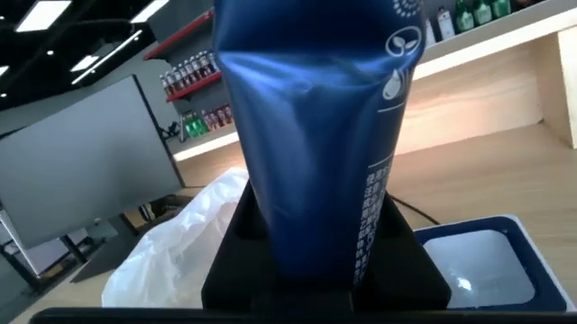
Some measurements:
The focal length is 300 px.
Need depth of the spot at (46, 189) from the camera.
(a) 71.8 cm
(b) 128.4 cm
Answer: a
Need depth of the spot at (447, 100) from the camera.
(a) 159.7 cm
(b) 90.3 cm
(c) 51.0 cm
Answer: c
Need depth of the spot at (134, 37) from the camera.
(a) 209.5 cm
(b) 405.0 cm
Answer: b
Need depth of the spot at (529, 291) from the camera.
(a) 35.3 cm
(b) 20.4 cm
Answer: b
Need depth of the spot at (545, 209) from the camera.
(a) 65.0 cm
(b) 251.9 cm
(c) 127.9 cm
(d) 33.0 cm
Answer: d
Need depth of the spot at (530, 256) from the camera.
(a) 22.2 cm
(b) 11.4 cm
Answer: a
